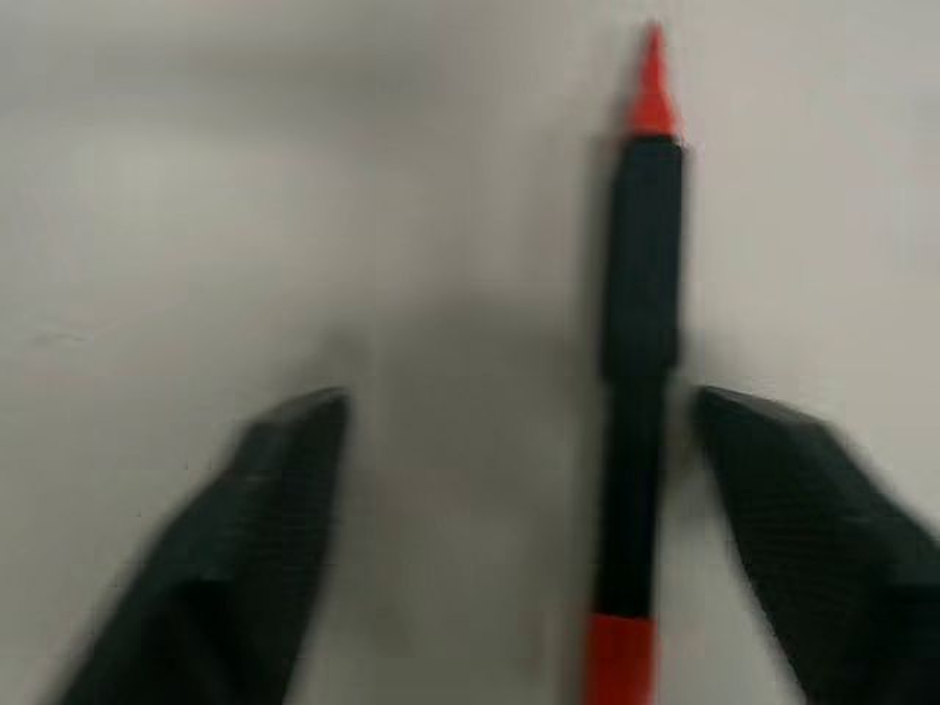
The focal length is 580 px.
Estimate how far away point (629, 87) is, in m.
0.116
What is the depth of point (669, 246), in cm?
10.5
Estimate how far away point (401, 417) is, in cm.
10.5
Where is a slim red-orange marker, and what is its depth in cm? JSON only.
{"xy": [641, 301], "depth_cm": 10.5}
